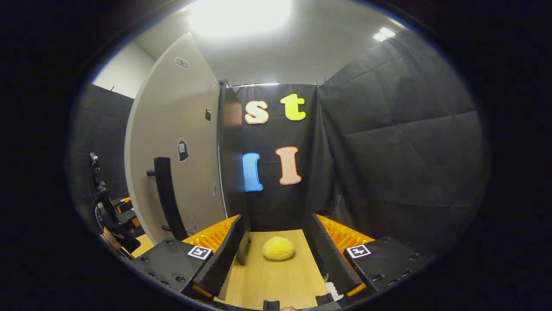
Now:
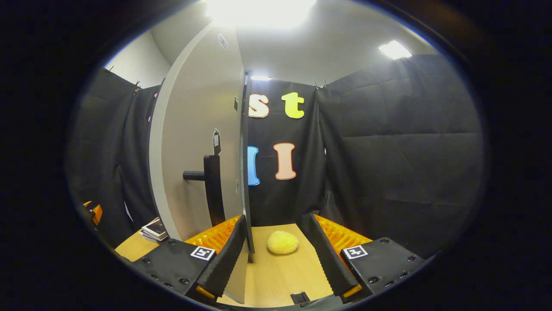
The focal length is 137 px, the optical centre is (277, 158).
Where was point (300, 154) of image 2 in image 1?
[305, 157]
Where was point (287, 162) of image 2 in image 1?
[291, 166]
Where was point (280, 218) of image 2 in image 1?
[286, 223]
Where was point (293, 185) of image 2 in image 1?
[300, 190]
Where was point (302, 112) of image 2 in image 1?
[303, 113]
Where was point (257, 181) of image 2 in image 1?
[260, 187]
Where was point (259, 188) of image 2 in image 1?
[264, 193]
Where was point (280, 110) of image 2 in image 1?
[281, 114]
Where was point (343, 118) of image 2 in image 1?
[344, 113]
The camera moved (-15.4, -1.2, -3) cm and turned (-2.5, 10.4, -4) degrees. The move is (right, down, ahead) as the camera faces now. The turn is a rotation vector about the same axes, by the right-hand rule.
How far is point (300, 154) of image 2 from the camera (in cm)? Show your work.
Match in image 1: (305, 157)
Lens distortion: small
Corrected for the turn = (305, 157) rotated by (2.5, -10.4, 4) degrees = (280, 152)
Disparity in x = 280 - 300 = -20 px
Pixels from centre = 280 - 277 = 3 px
Depth = (focal length * move right - pixels from centre * move ahead) / disparity = (137 * (-15.4) - 3 * (-3)) / (-20) = (-2109.8 - (-9)) / (-20) = -2100.8 / (-20) = 105.0 cm
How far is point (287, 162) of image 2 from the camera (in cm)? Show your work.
Match in image 1: (291, 166)
Lens distortion: small
Corrected for the turn = (291, 166) rotated by (2.5, -10.4, 4) degrees = (266, 160)
Disparity in x = 266 - 287 = -21 px
Pixels from centre = 266 - 277 = -11 px
Depth = (focal length * move right - pixels from centre * move ahead) / disparity = (137 * (-15.4) - (-11) * (-3)) / (-21) = (-2109.8 - 33) / (-21) = -2142.8 / (-21) = 102.0 cm
